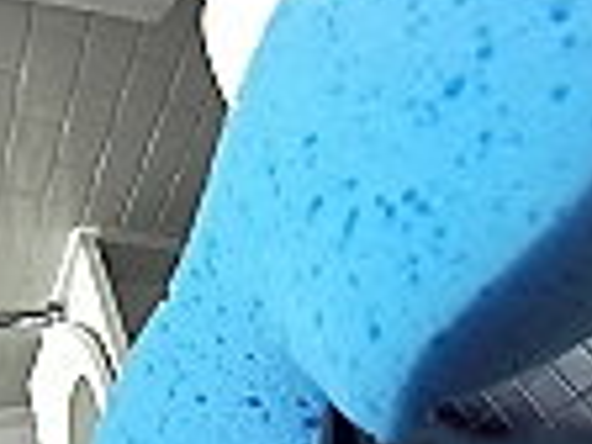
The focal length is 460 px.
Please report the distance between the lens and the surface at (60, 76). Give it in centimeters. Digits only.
75.0

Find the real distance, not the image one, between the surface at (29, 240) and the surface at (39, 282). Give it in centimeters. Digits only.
13.2

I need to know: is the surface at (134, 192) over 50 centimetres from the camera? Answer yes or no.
Yes

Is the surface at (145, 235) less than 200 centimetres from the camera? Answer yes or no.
Yes

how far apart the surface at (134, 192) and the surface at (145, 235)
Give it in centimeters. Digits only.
12.8

